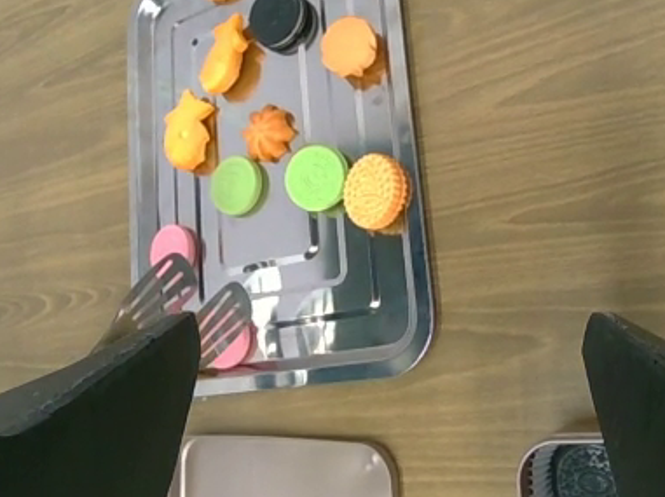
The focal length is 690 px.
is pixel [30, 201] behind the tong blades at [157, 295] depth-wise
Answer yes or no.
yes

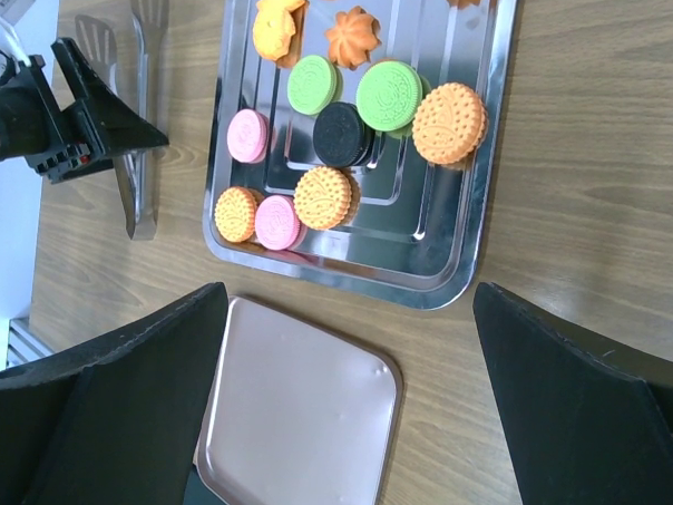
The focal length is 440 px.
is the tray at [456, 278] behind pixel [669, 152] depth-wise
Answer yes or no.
yes

